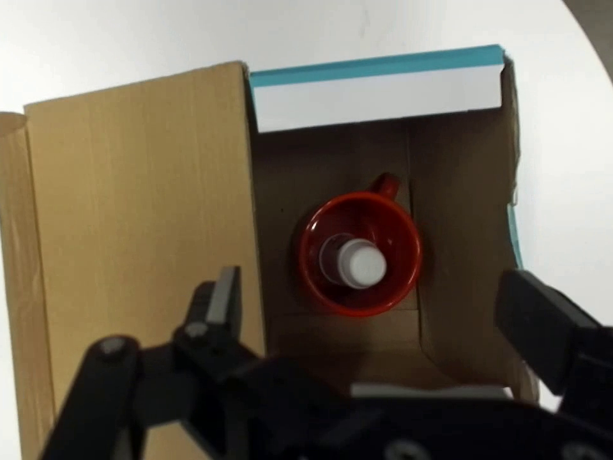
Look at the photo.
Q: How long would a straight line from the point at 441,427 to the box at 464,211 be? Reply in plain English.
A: I get 10.0 inches.
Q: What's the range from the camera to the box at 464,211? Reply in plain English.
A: Maybe 12.8 inches.
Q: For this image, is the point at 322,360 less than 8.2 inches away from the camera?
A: no
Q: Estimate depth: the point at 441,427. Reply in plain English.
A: Roughly 3.5 inches from the viewpoint.
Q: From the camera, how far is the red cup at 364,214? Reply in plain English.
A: Approximately 15.1 inches.
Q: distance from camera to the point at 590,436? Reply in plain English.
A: 3.1 inches.
